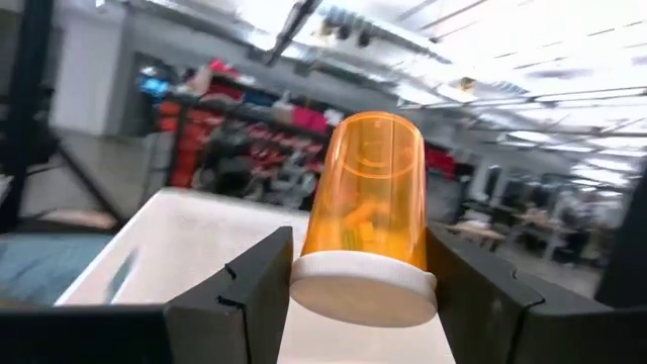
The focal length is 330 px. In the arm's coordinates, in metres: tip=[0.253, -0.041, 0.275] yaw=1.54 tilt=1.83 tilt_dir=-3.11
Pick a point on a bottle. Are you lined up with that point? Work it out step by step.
Bottle: at (366, 218)
Spot straight below the gripper: (356, 238)
Gap right in the picture ≈ -0.001 m
Gap up in the picture ≈ -0.017 m (as if seen from straight overhead; perspective puts the point's pixel above the landing spot)
Picture right, in the arm's axes = (cos(yaw), sin(yaw)) = (cos(1.54), sin(1.54)) = (0.031, 1.000)
Picture up, in the arm's axes = (-sin(yaw), cos(yaw)) = (-1.000, 0.031)
Move = gap right × picture right + gap up × picture up = -0.001 × (0.031, 1.000) + (-0.017) × (-1.000, 0.031) = (0.017, -0.002) m
Goal = tip + move = (0.253, -0.041) + (0.017, -0.002) = (0.270, -0.043) m
Distance to move = √(0.017² + (-0.002)²) = 0.017 m
Lined up (within 0.02 m)? 0.017 < 0.02, so yes
